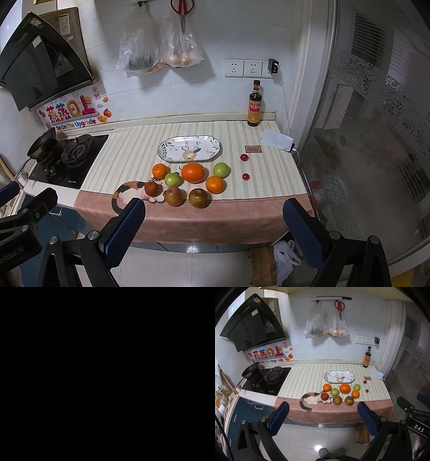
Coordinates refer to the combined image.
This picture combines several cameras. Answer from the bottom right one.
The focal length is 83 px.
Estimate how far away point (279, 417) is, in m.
0.080
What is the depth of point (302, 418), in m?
0.607
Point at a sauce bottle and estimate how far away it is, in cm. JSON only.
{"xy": [367, 358], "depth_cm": 75.7}
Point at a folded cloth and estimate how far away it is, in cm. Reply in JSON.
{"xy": [376, 373], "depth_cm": 72.3}
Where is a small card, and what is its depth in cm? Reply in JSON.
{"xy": [367, 378], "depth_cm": 71.3}
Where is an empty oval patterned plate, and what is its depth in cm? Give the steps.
Position in the image: (339, 377)
Opposite edges: (323, 377), (354, 377)
Apparent size = 354 - 323 = 31 px
Real size ≈ 28.2 cm
Distance from the camera = focal length × real size / apparent size = 83 × 28.2 / 31 = 75.5 cm
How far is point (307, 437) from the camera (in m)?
0.982
